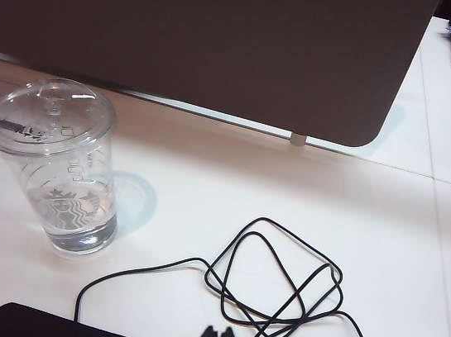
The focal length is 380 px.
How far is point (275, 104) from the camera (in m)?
0.499
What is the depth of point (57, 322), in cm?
32.2
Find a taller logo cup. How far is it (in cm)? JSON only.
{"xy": [65, 165], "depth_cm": 28.8}
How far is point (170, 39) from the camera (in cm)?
46.7
